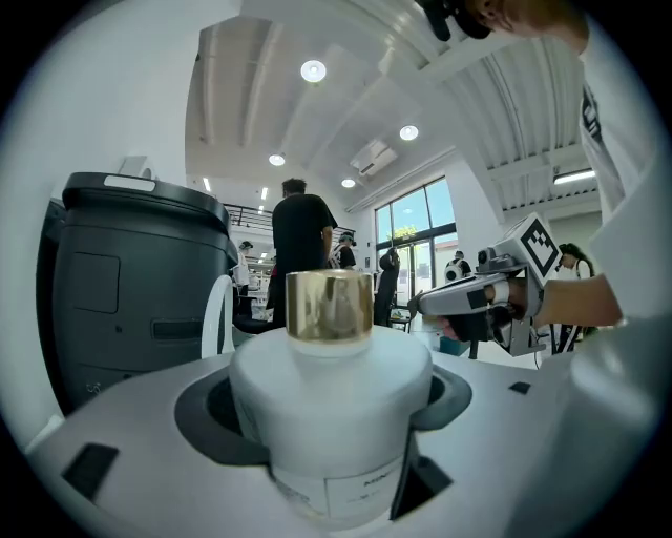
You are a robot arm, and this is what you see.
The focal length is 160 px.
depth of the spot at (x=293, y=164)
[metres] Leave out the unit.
5.24
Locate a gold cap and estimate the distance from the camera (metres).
(x=329, y=305), 0.07 m
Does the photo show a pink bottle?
no
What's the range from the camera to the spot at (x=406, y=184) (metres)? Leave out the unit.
4.86
